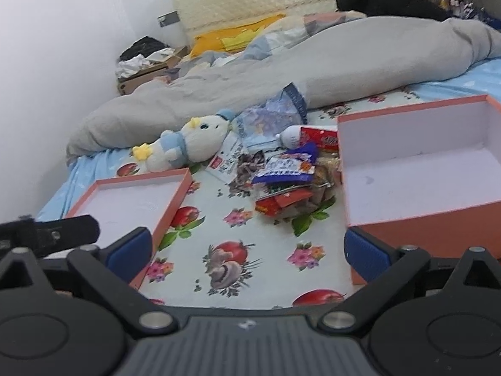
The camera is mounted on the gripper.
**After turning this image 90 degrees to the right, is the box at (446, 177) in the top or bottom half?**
bottom

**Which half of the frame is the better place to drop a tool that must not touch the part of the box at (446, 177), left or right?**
left

